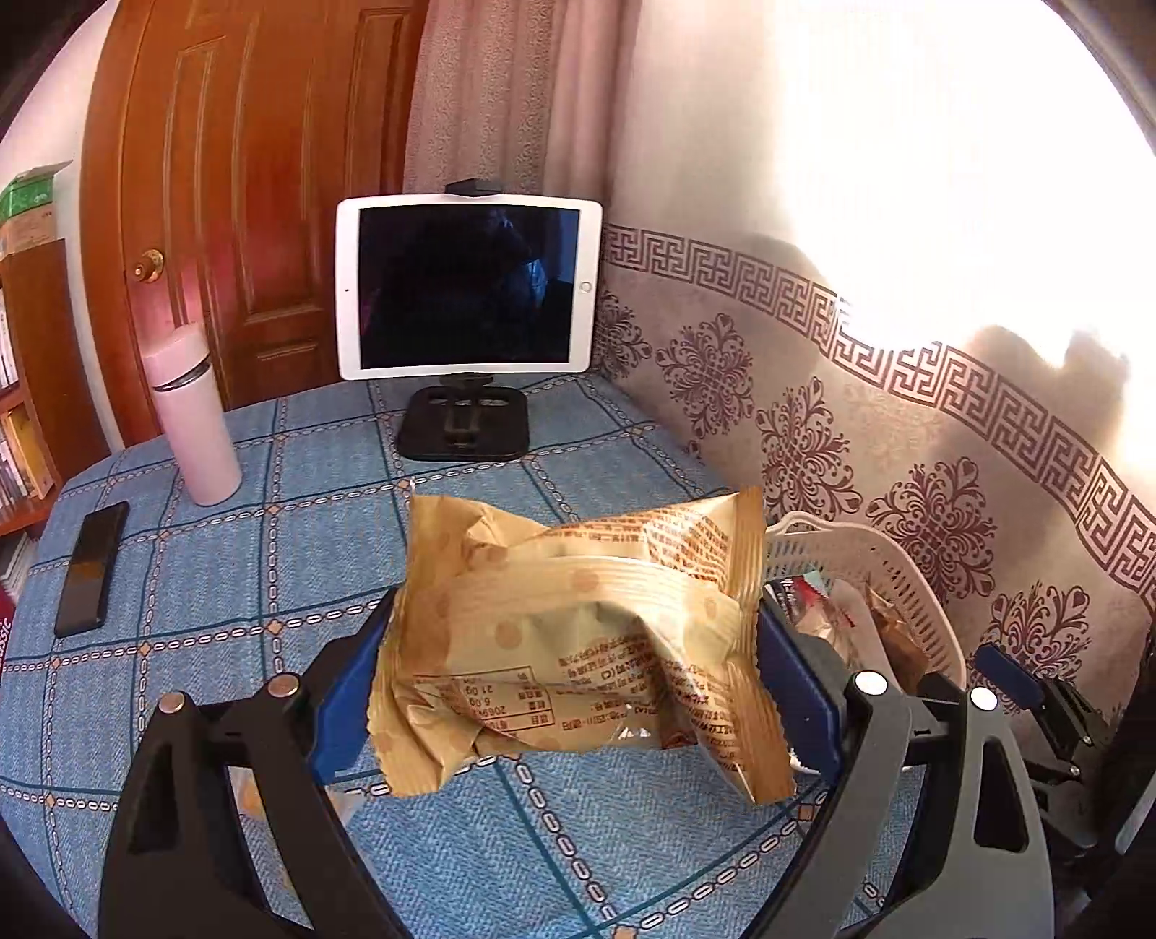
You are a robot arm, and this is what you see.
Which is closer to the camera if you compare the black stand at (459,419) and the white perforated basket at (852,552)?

the white perforated basket

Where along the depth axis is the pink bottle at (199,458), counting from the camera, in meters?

0.293 m

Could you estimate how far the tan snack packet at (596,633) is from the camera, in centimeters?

8.0 cm

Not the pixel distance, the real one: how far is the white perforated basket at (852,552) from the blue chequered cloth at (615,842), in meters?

0.250 m

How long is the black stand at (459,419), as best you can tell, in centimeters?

13.7 cm

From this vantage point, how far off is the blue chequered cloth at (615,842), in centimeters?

17.1 cm

